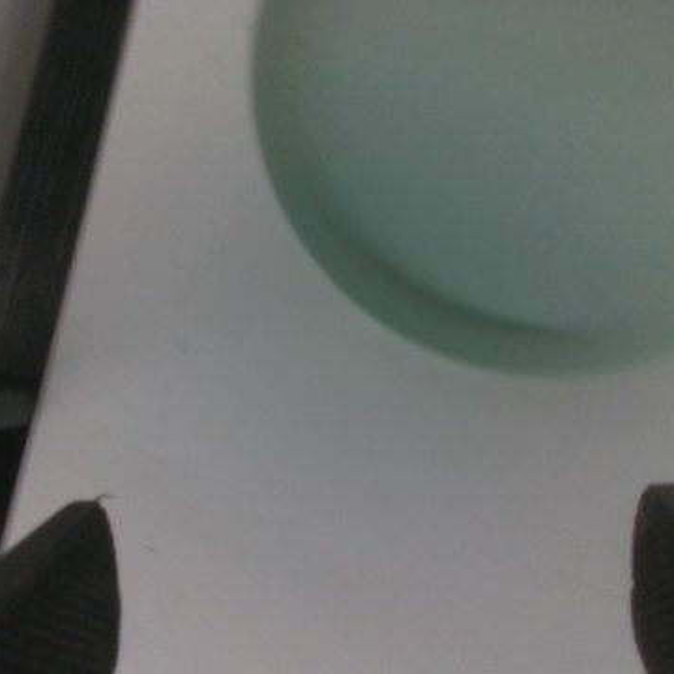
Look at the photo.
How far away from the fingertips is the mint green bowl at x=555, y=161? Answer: Approx. 0.190m.
